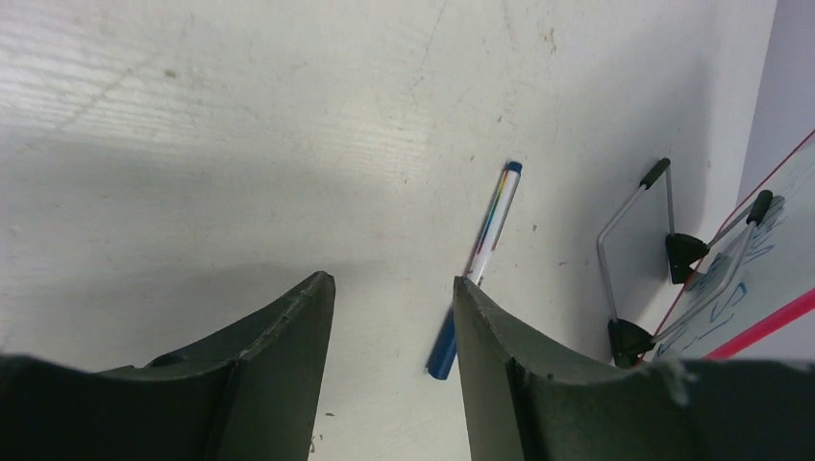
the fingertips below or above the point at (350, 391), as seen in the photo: Above
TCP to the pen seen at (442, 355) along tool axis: 2.2 cm
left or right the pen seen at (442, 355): Right
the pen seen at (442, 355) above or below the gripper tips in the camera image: Below
